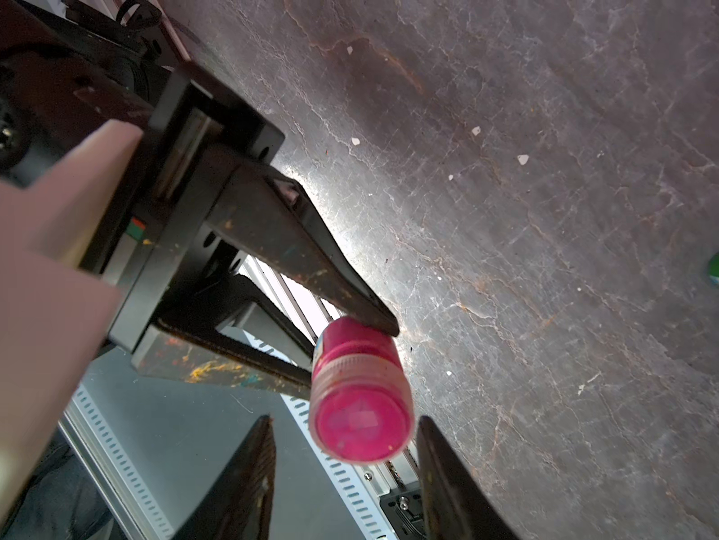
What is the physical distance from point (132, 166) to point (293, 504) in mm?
491

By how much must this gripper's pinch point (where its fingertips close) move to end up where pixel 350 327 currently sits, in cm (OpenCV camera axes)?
(0.0, -2.9, 1.8)

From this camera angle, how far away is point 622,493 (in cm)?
32.7

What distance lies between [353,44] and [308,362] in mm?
290

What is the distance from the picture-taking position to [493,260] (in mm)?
306

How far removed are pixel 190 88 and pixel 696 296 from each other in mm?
396

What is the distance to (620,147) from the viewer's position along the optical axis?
0.263 metres

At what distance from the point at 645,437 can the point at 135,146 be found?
450mm

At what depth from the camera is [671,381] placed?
29.4 cm

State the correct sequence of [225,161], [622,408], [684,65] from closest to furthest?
1. [225,161]
2. [684,65]
3. [622,408]

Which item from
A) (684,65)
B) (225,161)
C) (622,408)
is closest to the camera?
(225,161)

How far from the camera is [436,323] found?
1.094 ft

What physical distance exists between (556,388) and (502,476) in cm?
11.8

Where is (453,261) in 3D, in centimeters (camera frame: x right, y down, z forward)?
(9.6, -0.9, 31.5)

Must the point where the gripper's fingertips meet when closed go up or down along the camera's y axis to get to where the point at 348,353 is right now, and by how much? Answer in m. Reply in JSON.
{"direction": "up", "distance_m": 0.023}

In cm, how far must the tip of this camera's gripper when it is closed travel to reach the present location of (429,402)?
28.8

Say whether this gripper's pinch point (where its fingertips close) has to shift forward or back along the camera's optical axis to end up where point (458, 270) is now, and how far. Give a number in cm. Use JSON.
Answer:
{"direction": "forward", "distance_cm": 22.0}

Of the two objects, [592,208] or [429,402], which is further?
[429,402]

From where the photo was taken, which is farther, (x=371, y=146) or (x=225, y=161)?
(x=371, y=146)

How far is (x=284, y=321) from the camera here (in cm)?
14.5

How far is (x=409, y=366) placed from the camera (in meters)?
0.352

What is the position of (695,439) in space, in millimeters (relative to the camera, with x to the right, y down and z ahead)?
(315, 148, 300)

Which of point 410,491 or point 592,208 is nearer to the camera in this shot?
point 410,491

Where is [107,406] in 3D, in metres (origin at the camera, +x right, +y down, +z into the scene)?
(-0.422, 0.212, 0.493)

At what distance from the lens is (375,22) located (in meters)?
0.284

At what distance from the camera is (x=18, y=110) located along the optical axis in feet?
0.299

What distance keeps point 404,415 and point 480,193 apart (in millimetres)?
252
